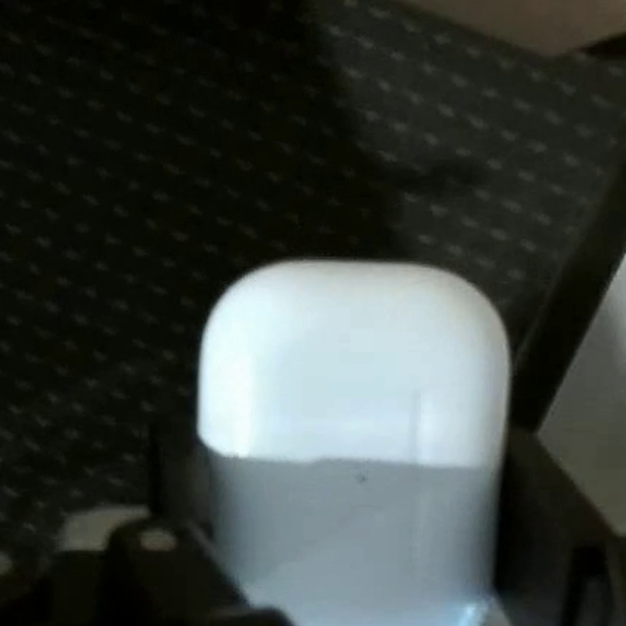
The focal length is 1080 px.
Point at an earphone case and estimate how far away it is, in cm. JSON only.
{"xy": [352, 364], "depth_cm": 15.1}
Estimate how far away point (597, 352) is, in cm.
84.6
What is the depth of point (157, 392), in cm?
99.8
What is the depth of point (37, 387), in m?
1.006
